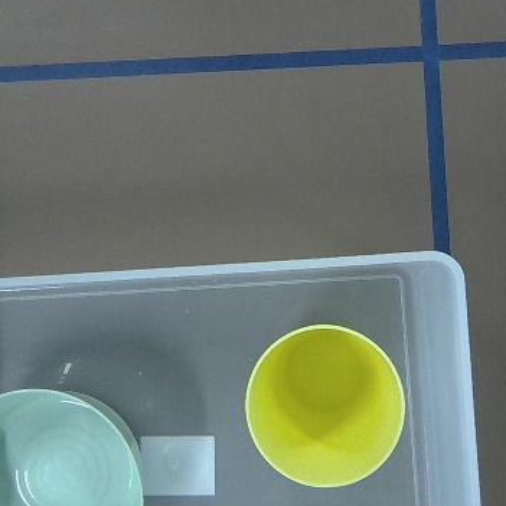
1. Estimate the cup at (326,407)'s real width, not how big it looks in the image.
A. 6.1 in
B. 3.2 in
B. 3.2 in
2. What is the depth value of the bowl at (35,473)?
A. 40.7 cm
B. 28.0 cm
A. 40.7 cm
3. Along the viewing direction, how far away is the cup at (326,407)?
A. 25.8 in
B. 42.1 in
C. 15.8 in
C. 15.8 in
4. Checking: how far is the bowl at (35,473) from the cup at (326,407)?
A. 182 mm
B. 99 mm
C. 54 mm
A. 182 mm
